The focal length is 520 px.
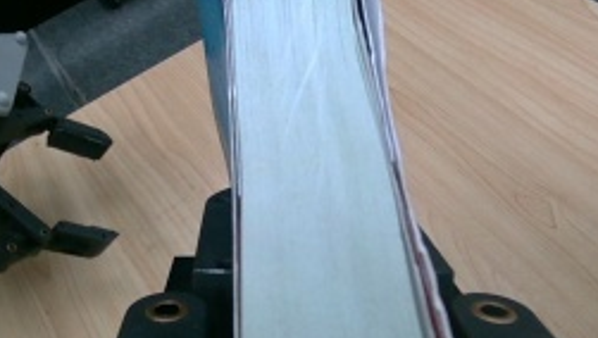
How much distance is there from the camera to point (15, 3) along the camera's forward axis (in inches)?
49.80

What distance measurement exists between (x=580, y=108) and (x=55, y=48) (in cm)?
141.9

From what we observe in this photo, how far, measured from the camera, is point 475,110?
1.286 feet

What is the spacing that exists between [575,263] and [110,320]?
0.944 ft

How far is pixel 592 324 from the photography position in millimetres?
294

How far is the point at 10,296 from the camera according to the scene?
13.33 inches

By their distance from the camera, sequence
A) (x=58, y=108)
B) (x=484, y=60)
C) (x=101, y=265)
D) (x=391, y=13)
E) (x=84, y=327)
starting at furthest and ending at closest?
(x=58, y=108) > (x=391, y=13) > (x=484, y=60) > (x=101, y=265) > (x=84, y=327)

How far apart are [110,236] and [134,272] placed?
45 mm

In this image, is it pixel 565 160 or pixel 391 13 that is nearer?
pixel 565 160

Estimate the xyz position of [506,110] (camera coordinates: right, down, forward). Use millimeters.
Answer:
(148, -41, 389)

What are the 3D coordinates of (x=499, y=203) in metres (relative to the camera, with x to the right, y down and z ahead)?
(0.128, 0.023, 0.345)

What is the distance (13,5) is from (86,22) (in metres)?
0.257

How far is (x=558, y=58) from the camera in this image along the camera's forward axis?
41.3cm

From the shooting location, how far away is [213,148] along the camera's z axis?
398 mm

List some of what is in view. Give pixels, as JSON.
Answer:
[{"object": "pages", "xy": [310, 222]}]

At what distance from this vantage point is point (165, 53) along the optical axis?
138.6 centimetres

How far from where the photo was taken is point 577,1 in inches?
17.63

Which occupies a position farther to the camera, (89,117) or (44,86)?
(44,86)
